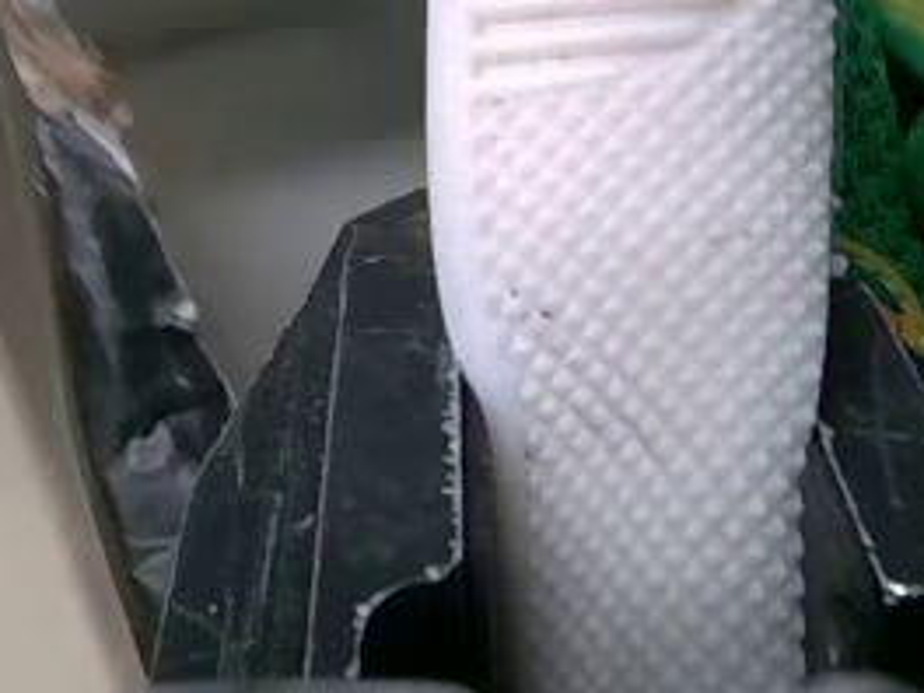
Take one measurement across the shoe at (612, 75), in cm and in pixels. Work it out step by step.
Actual span ≈ 2.1 cm
Endpoints: (428, 69), (831, 84)
Span in pixels = sqrt((831 - 428)^2 + (84 - 69)^2) = 403 px
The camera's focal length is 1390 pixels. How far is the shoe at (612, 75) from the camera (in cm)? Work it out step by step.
Distance = focal length * actual span / span in pixels = 1390 * 2.1 / 403 = 7.2 cm
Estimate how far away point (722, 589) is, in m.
0.065
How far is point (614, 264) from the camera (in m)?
0.065
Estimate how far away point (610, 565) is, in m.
0.065
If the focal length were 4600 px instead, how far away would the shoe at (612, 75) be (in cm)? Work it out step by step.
Distance = focal length * actual span / span in pixels = 4600 * 2.1 / 403 = 24.0 cm
